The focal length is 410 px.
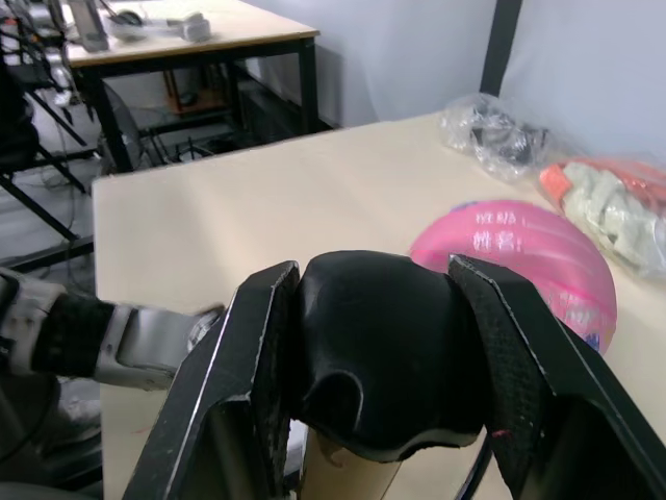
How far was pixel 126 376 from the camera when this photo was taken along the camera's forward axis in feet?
0.972

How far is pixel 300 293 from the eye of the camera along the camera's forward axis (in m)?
0.085

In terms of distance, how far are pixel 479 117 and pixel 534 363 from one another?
76.8 cm

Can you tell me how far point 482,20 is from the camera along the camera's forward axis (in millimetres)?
1011

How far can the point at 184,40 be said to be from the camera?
1.342m

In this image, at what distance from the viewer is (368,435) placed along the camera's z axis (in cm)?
6.5

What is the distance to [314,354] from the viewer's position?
7.2 cm

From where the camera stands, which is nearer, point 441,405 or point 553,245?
point 441,405

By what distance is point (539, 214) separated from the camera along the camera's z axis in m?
0.312

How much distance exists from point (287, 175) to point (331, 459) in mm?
659

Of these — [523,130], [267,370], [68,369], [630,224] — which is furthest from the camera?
[523,130]

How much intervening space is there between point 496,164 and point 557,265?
0.438 metres

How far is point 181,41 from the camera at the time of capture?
4.367ft

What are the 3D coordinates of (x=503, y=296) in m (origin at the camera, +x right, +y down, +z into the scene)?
(0.029, 0.009, 0.071)

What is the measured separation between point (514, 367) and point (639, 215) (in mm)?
549

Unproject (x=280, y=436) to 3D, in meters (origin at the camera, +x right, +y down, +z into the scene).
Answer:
(-0.009, 0.032, 0.069)

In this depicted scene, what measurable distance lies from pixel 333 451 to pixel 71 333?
0.275m

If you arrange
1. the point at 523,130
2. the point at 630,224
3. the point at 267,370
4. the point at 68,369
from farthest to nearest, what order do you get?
the point at 523,130 → the point at 630,224 → the point at 68,369 → the point at 267,370

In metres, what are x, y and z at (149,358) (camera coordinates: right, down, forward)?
(-0.136, 0.083, 0.301)

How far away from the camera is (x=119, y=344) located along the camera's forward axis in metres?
0.296

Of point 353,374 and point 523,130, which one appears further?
point 523,130
